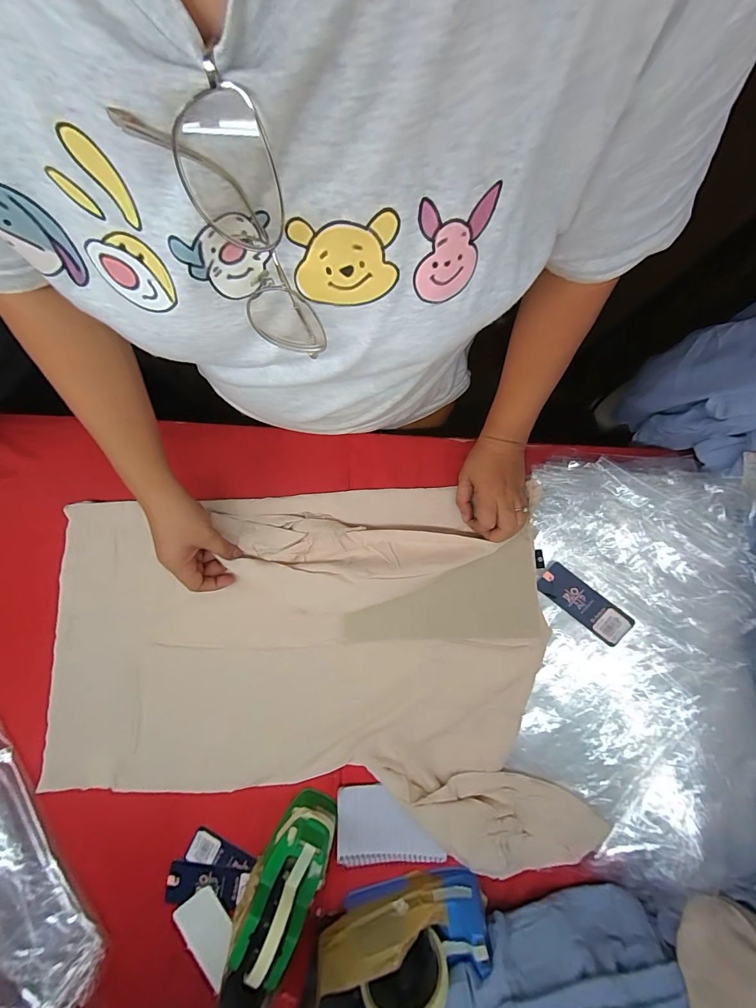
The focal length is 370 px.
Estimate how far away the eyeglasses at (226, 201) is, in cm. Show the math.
Opposite edges: (127, 110), (291, 351)
Physical size ~ 15.3 cm
Size in pixels = sqrt((291 - 127)**2 + (351 - 110)**2) = 292 px
Depth = focal length * physical size / size in pixels = 370 * 15.3 / 292 = 19.4 cm
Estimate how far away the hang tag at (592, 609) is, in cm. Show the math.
Opposite edges: (542, 572), (625, 636)
Physical size ~ 13.7 cm
Size in pixels = sqrt((625 - 542)**2 + (636 - 572)**2) = 105 px
Depth = focal length * physical size / size in pixels = 370 * 13.7 / 105 = 48.3 cm
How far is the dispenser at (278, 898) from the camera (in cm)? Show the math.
Opposite edges: (319, 791), (226, 1007)
Physical size ~ 26.2 cm
Size in pixels = sqrt((319 - 226)**2 + (1007 - 791)**2) = 235 px
Depth = focal length * physical size / size in pixels = 370 * 26.2 / 235 = 41.3 cm
